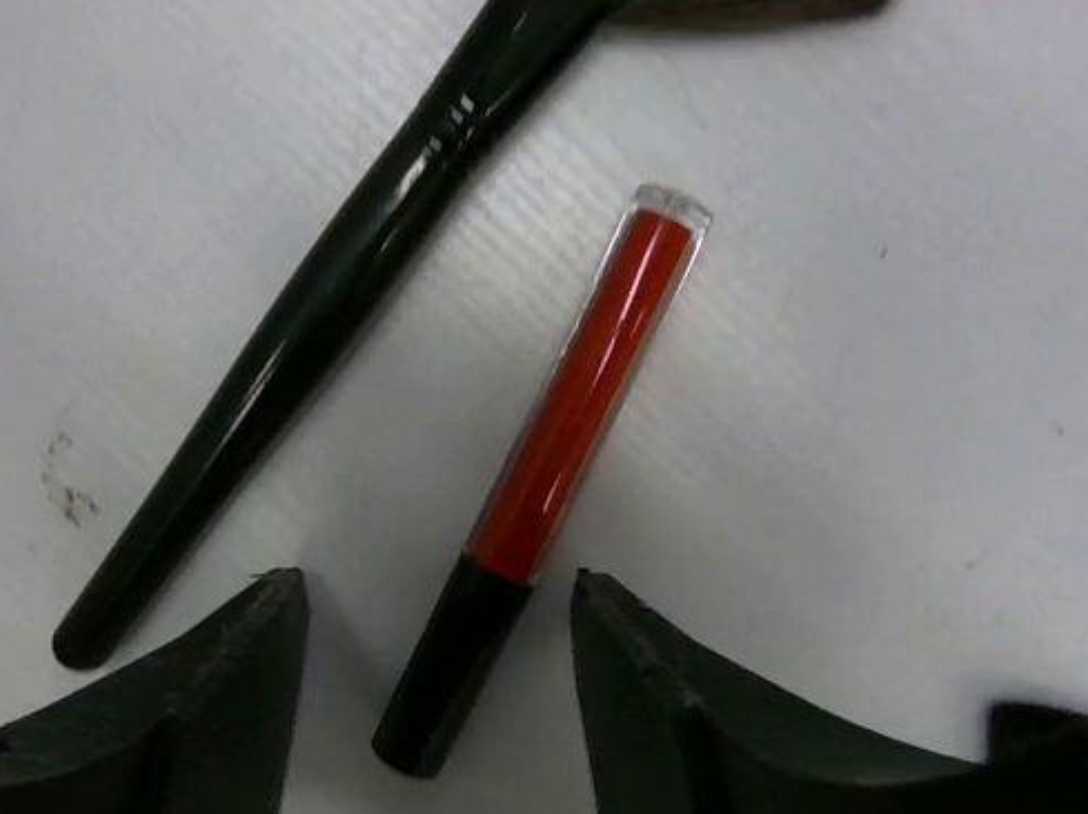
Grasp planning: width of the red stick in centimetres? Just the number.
1.2
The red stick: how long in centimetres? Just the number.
10.6
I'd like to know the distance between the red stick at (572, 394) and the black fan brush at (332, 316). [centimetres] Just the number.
4.0
